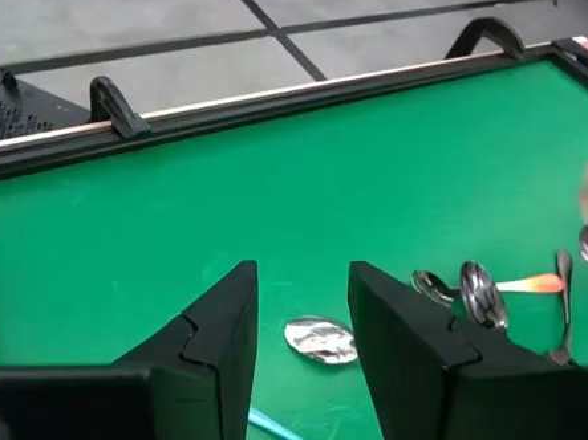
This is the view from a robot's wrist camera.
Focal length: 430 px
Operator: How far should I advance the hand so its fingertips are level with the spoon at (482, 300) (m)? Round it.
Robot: 0.20
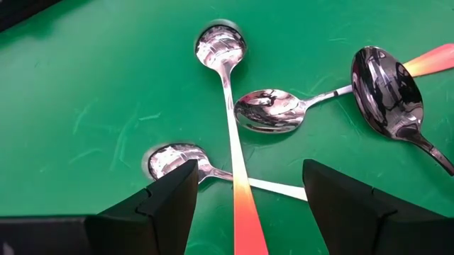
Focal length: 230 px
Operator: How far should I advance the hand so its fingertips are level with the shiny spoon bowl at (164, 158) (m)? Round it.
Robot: 0.04
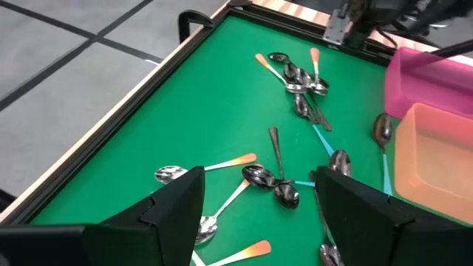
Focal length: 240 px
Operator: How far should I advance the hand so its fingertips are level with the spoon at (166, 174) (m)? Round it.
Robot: 0.23
